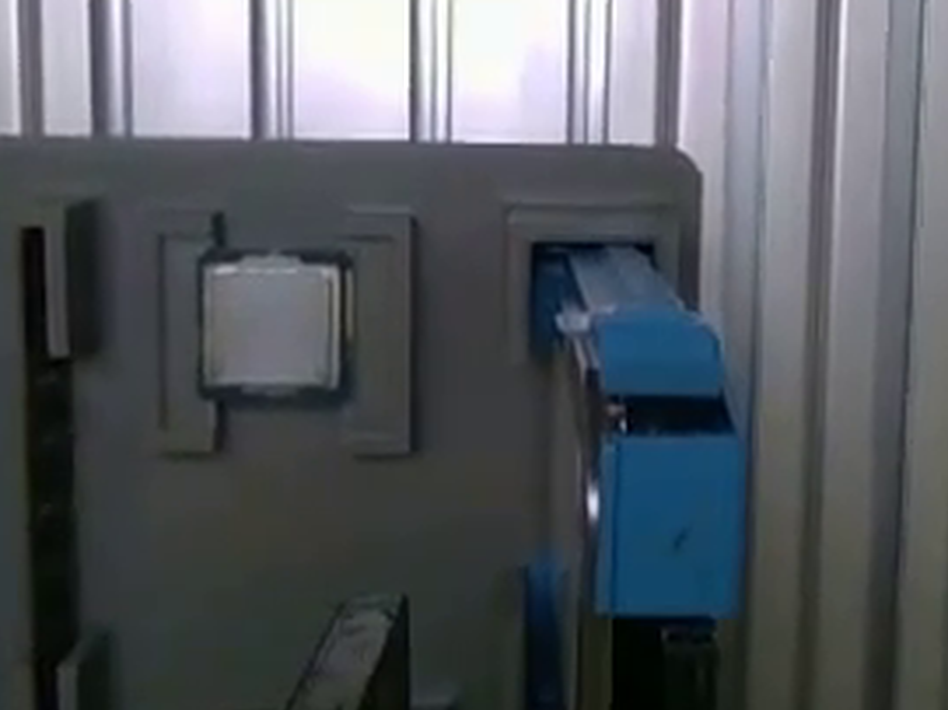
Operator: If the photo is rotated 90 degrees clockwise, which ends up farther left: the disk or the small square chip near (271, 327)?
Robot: The disk.
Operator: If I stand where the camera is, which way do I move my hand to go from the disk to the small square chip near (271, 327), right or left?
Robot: Left.
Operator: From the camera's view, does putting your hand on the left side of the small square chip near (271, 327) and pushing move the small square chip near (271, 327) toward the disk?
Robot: Yes.
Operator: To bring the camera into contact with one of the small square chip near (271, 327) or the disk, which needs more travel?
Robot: The small square chip.
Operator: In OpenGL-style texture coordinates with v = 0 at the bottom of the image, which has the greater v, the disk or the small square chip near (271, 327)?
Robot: The small square chip.
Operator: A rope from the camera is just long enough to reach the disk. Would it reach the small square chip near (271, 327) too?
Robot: No.
